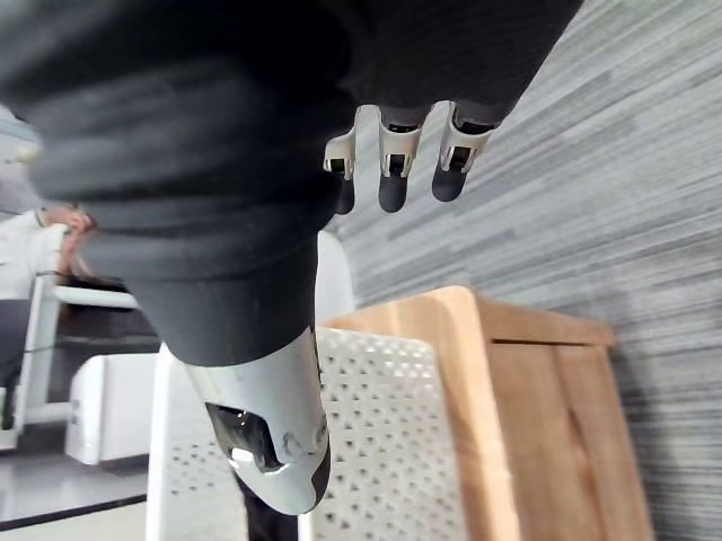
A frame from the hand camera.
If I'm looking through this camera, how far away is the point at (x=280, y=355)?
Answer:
I'd estimate 6.1 centimeters.
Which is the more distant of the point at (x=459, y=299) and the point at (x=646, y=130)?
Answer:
The point at (x=646, y=130), I'd say.
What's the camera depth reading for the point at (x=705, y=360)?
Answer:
The camera is 44.5 centimeters from the point at (x=705, y=360).
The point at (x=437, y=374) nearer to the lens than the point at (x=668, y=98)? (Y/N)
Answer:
Y
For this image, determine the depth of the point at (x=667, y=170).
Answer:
50.1 centimeters.
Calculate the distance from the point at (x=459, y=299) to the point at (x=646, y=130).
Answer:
~53.5 centimeters
